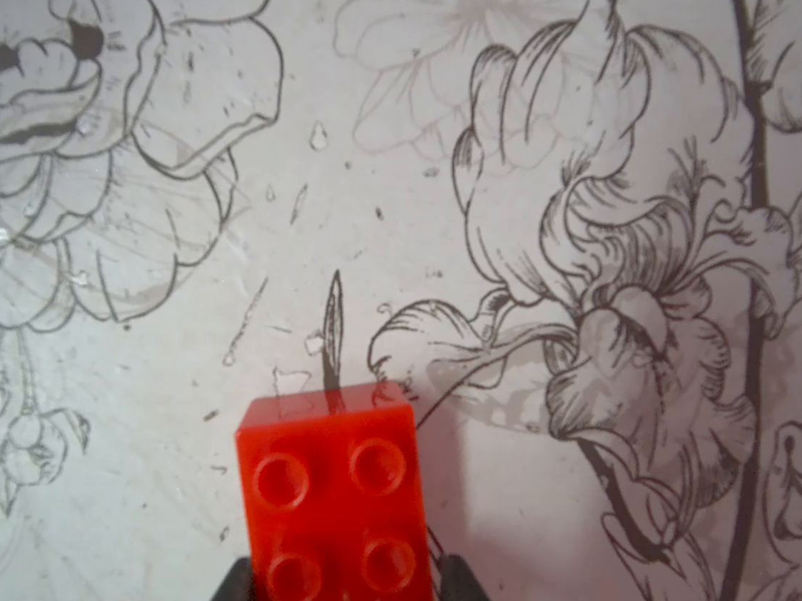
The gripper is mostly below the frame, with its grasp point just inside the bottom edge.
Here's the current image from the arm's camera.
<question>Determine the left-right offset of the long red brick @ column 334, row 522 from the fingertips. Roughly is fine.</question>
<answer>Close to 3 millimetres left.</answer>
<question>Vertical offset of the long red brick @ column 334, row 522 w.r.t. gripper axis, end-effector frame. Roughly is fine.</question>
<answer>Around 20 millimetres up, I think.</answer>
